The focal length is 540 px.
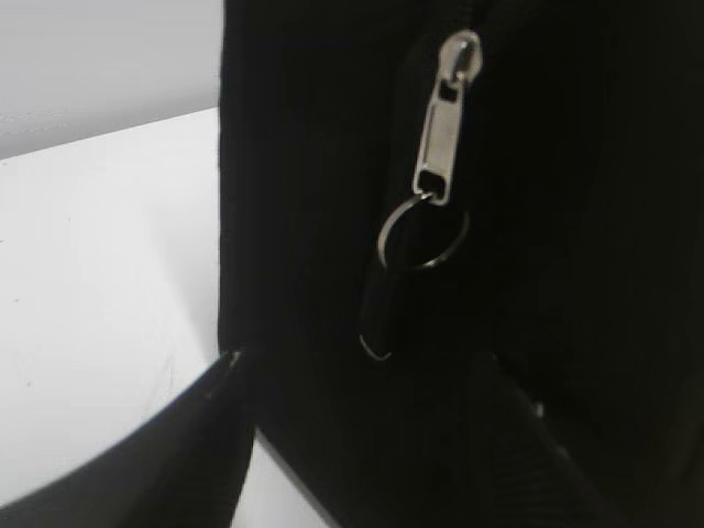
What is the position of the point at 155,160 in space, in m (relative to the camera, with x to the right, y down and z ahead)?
(-0.124, -0.054, 0.345)

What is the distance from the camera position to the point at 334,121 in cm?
12.0

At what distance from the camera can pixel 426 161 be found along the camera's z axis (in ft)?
0.368

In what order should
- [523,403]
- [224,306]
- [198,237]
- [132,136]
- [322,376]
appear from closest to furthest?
1. [523,403]
2. [322,376]
3. [224,306]
4. [198,237]
5. [132,136]

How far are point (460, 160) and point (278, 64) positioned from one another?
4.6cm

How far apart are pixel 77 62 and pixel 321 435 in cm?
30.8

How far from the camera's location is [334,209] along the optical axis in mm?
131

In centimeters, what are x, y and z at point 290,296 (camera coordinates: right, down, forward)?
(-1.7, 1.4, 15.1)

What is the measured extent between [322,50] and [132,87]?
0.312 metres

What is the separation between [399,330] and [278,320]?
40 mm

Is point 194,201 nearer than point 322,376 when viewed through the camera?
No

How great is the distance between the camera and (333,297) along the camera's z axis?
0.144 meters

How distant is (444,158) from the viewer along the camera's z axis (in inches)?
4.32

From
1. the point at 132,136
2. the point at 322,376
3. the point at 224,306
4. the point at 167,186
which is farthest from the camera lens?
the point at 132,136

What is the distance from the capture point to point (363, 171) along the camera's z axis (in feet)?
0.404

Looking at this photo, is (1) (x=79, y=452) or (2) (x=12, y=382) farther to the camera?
(2) (x=12, y=382)

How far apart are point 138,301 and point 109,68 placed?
0.195m

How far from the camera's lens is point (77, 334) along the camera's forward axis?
0.772ft

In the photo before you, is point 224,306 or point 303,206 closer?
point 303,206

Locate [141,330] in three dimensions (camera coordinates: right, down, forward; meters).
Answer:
(-0.092, 0.037, 0.237)

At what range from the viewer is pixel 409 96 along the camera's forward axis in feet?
0.363

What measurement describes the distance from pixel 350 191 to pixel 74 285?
0.188m

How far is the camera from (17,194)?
0.316 m
